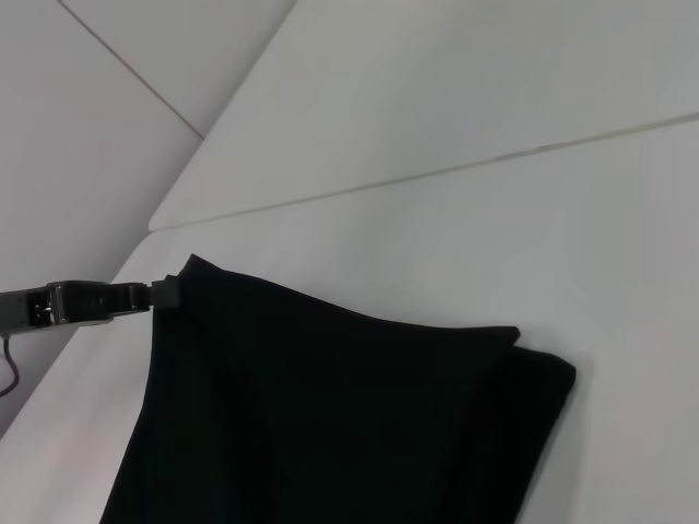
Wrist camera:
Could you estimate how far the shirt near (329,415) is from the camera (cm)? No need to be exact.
Around 39 centimeters.
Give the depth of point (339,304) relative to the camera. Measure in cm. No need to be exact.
Around 48 centimeters.
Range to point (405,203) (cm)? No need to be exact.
Around 50 centimeters.
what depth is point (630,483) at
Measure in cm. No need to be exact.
Around 27 centimeters.
